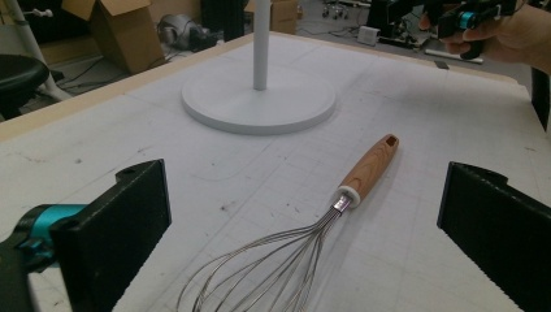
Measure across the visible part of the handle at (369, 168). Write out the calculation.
True span ≈ 2.2 cm
Opposite edges: (359, 160), (379, 176)
Span in the image = sqrt((379 - 359)^2 + (176 - 160)^2) = 26 px
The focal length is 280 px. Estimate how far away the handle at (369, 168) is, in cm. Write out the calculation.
Distance = focal length * true span / span in the image = 280 * 2.2 / 26 = 23.7 cm
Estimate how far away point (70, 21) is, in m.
2.092
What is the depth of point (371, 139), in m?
0.320
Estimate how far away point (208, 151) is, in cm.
28.8
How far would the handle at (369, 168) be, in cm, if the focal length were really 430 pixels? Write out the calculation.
Distance = focal length * true span / span in the image = 430 * 2.2 / 26 = 36.4 cm
